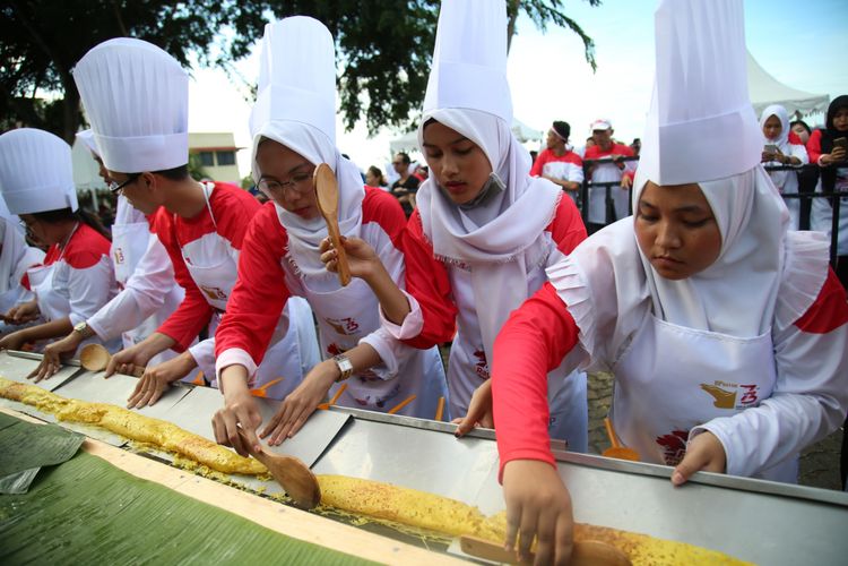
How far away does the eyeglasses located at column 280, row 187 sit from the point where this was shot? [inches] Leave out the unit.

54.3

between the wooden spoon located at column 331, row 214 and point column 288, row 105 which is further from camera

point column 288, row 105

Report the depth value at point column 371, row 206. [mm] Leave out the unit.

1510

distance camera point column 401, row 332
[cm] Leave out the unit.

132.0

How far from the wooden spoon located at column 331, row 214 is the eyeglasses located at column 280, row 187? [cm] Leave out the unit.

25.6

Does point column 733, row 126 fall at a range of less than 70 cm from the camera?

No

